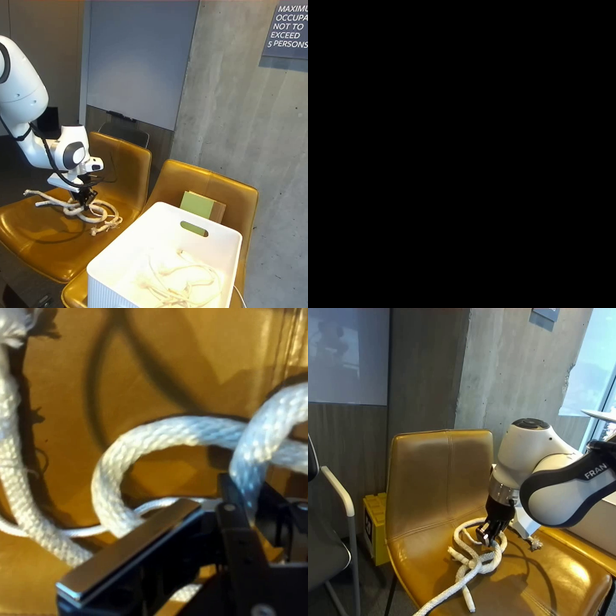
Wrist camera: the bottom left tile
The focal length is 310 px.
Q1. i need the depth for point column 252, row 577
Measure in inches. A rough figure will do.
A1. That's 3 in.

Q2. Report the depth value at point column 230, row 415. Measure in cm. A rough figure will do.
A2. 17 cm, roughly.

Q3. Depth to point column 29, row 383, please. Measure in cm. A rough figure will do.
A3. About 18 cm from the camera.

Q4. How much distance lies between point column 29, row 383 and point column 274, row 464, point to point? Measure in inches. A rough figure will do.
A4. I get 6 in.

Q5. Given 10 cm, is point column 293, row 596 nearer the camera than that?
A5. Yep.

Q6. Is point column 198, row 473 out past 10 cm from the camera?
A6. Yep.

